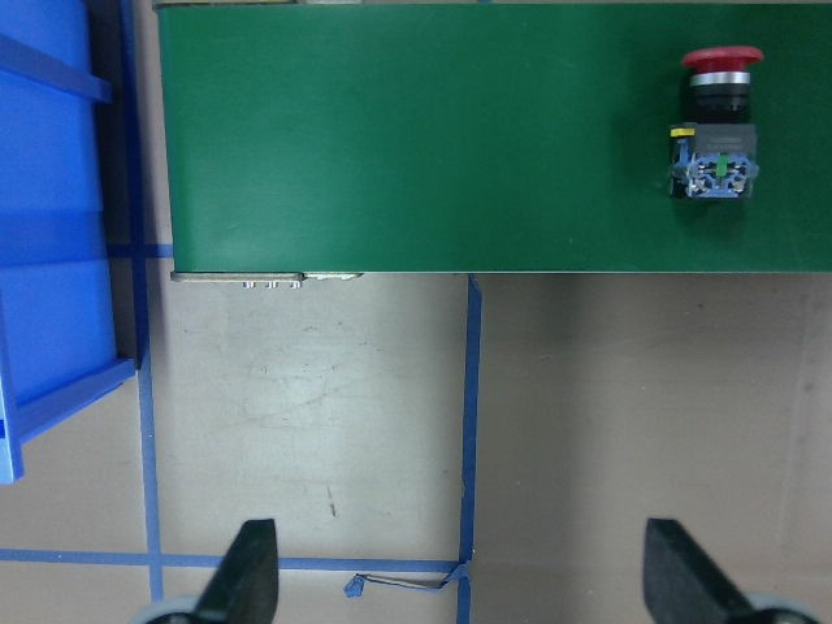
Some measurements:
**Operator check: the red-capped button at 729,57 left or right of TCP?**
right

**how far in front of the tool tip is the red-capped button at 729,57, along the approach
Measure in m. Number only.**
0.177

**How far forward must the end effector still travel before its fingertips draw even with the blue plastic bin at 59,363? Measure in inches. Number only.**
8.0

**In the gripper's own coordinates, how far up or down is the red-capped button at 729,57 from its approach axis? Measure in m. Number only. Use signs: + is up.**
0.174

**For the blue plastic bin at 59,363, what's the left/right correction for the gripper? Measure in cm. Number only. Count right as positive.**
-23.2

